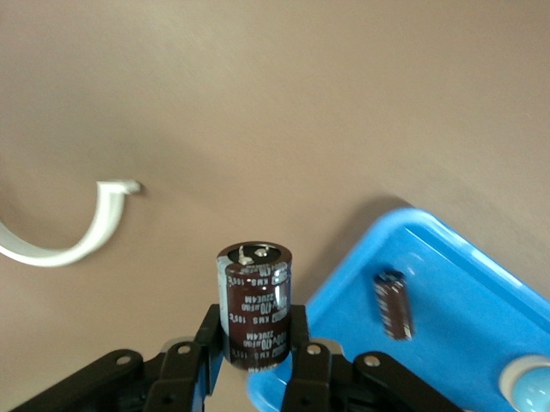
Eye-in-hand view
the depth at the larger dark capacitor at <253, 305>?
5 inches

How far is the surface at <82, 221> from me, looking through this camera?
14 inches

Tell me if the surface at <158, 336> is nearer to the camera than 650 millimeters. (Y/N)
Y

